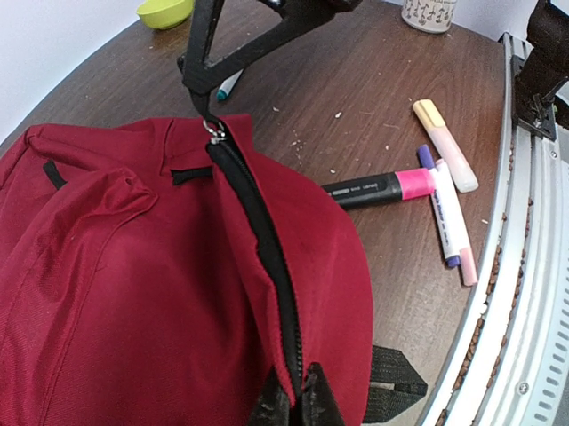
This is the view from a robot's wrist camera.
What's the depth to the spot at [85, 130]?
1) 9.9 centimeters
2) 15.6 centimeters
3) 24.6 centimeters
3
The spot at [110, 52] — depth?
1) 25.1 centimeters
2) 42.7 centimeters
2
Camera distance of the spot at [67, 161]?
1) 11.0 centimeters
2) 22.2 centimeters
2
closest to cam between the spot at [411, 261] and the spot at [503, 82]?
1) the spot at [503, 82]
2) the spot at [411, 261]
2
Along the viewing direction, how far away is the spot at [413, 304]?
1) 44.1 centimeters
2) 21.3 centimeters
2
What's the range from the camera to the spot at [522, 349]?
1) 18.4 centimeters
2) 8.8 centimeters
1
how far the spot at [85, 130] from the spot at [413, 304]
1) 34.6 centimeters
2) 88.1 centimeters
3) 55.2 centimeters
1
